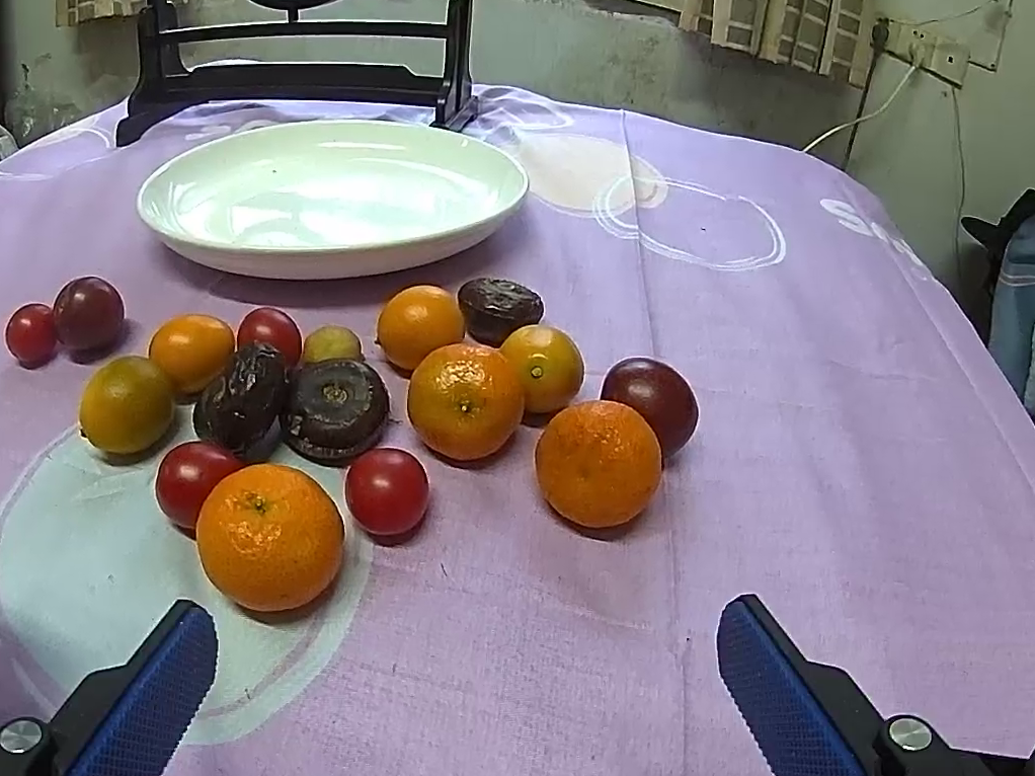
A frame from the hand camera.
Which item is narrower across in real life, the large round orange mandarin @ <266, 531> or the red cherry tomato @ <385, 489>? the red cherry tomato
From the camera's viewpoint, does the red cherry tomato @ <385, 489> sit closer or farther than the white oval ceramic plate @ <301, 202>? closer
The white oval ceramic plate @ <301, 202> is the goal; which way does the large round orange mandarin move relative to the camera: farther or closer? farther
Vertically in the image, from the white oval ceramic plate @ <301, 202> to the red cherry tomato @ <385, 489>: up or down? down
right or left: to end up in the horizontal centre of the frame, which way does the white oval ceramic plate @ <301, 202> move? right
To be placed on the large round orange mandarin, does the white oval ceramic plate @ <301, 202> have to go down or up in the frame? down
